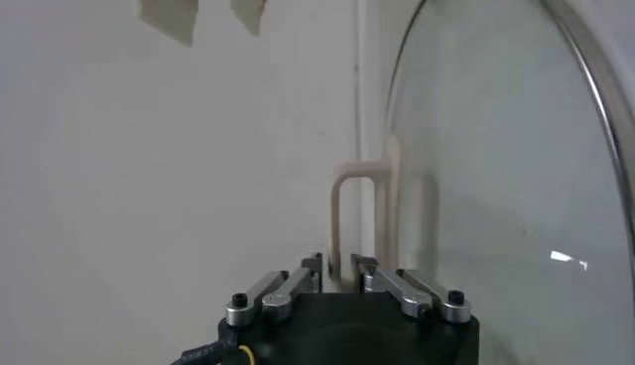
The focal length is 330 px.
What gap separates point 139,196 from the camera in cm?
59.5

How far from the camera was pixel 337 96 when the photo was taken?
0.569m

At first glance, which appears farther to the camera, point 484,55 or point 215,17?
point 215,17

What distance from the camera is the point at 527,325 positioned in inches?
5.15

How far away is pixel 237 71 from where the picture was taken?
0.558 m

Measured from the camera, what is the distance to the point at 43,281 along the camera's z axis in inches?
24.37

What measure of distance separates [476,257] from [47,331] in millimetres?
819

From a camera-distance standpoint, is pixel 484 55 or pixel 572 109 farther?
pixel 484 55

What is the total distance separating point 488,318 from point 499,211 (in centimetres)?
5.7

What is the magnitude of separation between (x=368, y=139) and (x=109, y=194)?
477mm

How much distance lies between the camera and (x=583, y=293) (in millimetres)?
103

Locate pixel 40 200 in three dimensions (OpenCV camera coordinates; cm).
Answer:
(-51.3, 2.8, 58.9)

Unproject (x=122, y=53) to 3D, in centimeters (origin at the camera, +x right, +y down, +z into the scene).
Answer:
(-33.5, -22.4, 54.5)

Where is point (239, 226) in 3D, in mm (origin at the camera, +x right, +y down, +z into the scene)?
(-152, 77, 610)

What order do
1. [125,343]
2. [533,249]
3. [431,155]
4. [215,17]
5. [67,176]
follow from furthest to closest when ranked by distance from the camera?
[125,343] → [67,176] → [215,17] → [431,155] → [533,249]

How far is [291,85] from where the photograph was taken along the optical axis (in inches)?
22.21

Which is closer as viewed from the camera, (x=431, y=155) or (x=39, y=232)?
(x=431, y=155)

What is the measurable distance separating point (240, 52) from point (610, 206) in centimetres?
55.9

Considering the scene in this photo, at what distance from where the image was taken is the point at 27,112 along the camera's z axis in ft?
1.840

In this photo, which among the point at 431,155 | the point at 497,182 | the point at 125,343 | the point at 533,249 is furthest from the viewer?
the point at 125,343

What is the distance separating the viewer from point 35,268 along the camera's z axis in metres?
0.614

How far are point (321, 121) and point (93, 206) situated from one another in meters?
0.447
